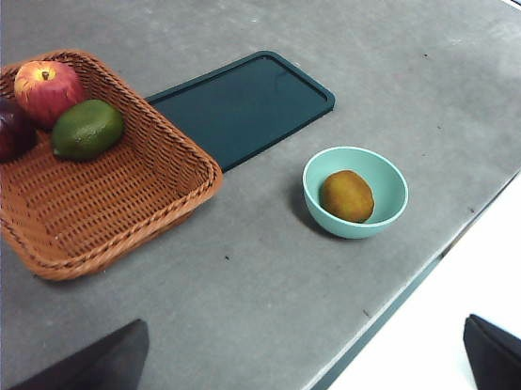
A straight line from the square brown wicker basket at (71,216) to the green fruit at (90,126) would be four inches long.
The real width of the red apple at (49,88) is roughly three inches.
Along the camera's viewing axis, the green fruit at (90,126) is eighteen inches out.
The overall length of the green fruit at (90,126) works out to three inches.
